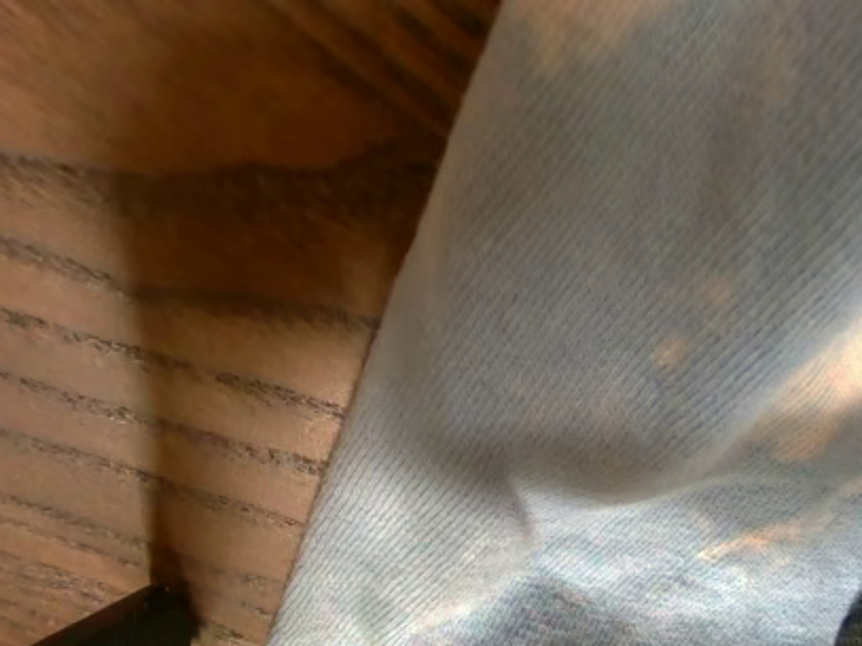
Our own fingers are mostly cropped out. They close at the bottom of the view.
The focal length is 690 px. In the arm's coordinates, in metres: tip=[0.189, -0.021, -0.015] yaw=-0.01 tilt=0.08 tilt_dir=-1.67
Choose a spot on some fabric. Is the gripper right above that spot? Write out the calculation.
Fabric: at (778, 380)
Going straight down, the gripper lands at: (512, 627)
Gap right in the image: about 0.029 m
Gap up in the image: about 0.041 m
Image right, in the arm's axes = (cos(yaw), sin(yaw)) = (cos(-0.01), sin(-0.01)) = (1.000, -0.010)
Image up, in the arm's axes = (-sin(yaw), cos(yaw)) = (0.010, 1.000)
Move = gap right * image right + gap up * image up = 0.029 * (1.000, -0.010) + 0.041 * (0.010, 1.000) = (0.029, 0.041) m
Goal = tip + move = (0.189, -0.021) + (0.029, 0.041) = (0.218, 0.020) m
Length of the move = sqrt(0.029^2 + 0.041^2) = 0.050 m
Lined up (within 0.02 m)? 0.050 >= 0.02, so no
